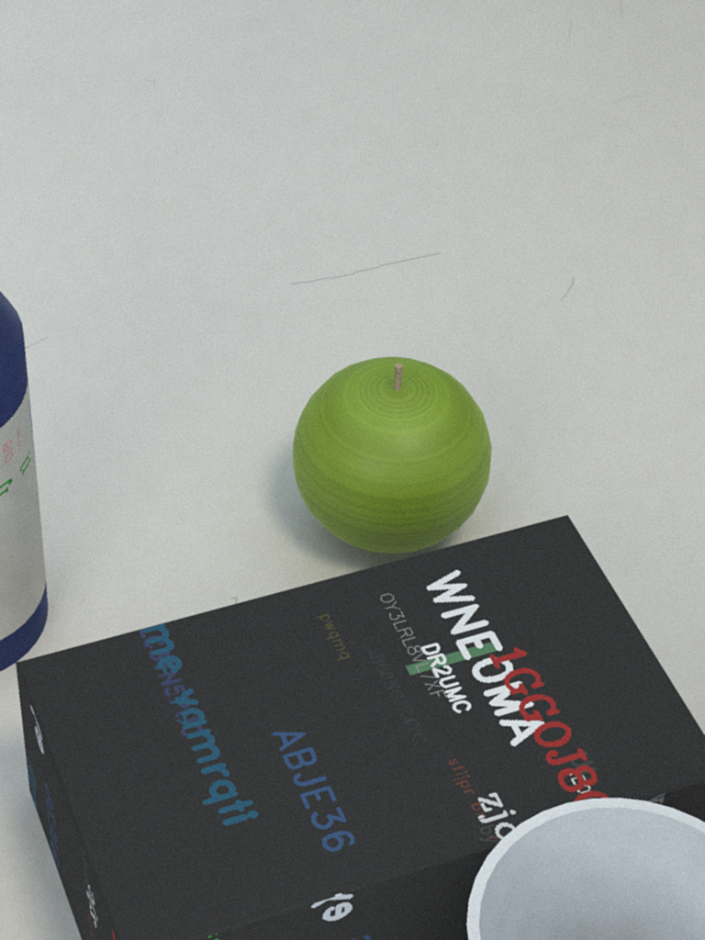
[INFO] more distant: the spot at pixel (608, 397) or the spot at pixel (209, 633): spot at pixel (608, 397)
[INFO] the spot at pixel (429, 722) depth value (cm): 60
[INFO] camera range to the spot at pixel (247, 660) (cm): 61
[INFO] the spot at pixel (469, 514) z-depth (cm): 71
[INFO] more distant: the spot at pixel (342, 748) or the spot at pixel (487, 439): spot at pixel (487, 439)
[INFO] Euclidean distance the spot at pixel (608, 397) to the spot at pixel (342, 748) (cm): 24
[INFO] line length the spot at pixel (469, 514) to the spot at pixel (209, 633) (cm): 13
